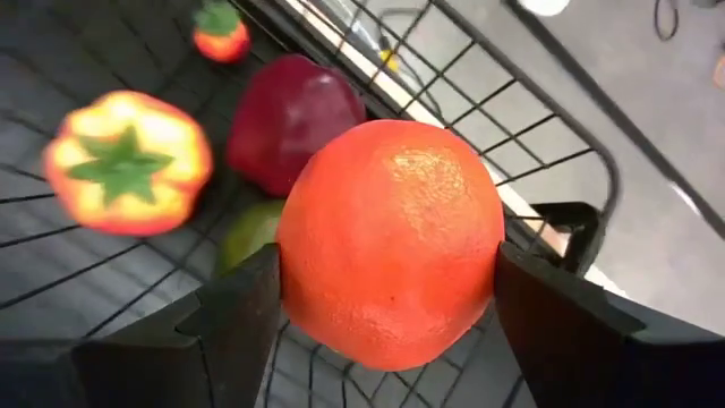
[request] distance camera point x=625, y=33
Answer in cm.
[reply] 151 cm.
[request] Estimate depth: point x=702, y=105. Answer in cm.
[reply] Around 159 cm.
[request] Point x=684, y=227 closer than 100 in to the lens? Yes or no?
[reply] Yes
